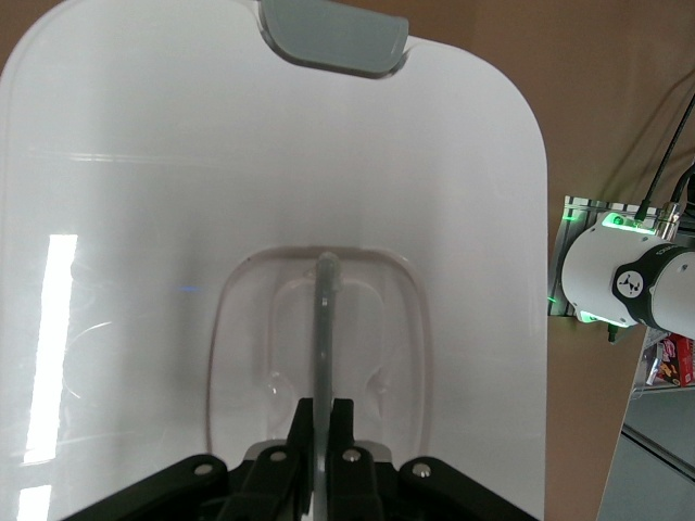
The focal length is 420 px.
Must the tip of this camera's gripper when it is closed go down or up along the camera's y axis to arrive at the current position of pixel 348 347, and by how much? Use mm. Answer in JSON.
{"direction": "up", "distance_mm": 24}

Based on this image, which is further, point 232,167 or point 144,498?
point 232,167

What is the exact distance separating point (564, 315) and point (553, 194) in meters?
0.20

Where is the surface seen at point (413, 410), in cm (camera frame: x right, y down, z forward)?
(2.9, 6.9, 19.8)

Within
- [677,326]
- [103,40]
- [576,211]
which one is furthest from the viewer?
[576,211]

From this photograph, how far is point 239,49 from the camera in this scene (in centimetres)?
17.3

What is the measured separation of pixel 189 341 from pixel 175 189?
0.212 feet

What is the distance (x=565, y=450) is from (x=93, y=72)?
885mm

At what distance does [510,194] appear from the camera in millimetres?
198

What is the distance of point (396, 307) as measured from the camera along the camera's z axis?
199mm

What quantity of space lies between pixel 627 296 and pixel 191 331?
1.972ft

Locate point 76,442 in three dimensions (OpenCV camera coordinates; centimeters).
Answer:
(-10.5, 6.8, 15.9)

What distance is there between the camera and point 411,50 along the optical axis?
190mm

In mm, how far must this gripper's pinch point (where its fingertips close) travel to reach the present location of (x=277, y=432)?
31

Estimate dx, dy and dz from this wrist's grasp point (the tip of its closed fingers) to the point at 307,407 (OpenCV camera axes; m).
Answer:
(-0.005, -0.011, -0.014)

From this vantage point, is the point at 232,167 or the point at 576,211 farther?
the point at 576,211

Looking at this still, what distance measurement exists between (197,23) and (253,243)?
0.09 meters

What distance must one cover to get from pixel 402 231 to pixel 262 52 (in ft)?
0.32

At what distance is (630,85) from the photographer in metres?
0.63

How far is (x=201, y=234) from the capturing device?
0.588ft

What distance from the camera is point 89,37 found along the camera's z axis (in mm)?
156

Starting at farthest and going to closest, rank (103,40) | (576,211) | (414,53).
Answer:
(576,211)
(414,53)
(103,40)

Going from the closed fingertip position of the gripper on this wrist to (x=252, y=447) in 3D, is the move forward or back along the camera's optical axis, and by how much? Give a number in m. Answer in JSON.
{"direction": "back", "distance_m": 0.030}

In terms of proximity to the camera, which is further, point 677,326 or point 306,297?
point 677,326

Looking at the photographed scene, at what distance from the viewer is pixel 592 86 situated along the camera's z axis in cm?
61.1

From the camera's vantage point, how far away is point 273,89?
7.11 inches

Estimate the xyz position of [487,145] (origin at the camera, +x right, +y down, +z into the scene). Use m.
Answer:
(0.064, -0.056, 0.197)
